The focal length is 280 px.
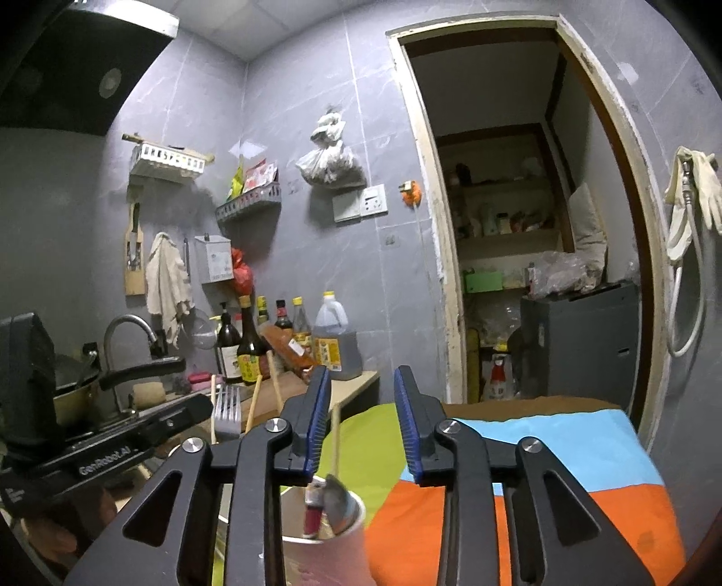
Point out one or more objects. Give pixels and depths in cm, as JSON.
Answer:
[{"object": "fork", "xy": [227, 413], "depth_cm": 22.5}, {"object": "spoon", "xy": [339, 496], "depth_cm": 12.6}]

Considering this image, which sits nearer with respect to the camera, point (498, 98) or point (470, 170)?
point (498, 98)

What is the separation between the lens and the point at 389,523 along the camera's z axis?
0.220m

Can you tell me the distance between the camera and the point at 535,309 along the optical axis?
3.466ft

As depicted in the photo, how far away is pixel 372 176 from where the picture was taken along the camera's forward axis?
77.5cm

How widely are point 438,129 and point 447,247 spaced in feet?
5.289

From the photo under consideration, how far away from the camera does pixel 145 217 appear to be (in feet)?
2.135

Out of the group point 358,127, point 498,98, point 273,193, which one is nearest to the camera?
point 358,127

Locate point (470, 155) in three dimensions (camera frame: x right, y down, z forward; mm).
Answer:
(855, -1109, 1786)

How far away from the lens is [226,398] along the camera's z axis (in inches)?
9.28

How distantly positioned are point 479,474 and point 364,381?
698 mm

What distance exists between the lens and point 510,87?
1.143 meters

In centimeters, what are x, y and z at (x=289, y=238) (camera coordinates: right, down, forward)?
(-23.7, -21.4, 91.5)

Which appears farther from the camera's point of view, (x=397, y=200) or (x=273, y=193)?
(x=273, y=193)

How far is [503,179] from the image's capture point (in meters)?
1.691

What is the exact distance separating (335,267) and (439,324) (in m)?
0.353

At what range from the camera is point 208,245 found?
2.665 feet

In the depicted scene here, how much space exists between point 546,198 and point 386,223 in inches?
62.74
